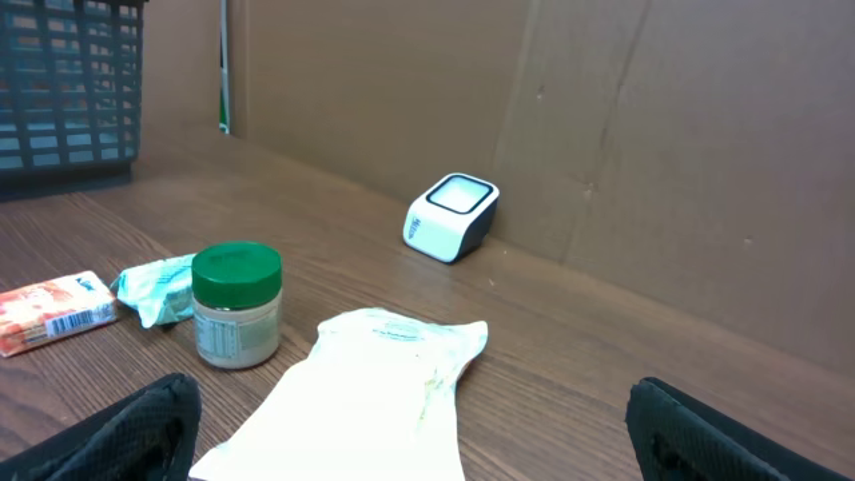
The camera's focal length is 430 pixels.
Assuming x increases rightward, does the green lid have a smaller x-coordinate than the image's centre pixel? yes
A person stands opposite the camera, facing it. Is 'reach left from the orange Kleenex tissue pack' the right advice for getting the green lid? yes
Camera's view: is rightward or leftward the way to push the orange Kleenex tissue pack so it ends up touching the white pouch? rightward
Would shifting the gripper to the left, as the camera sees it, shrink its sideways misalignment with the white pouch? yes
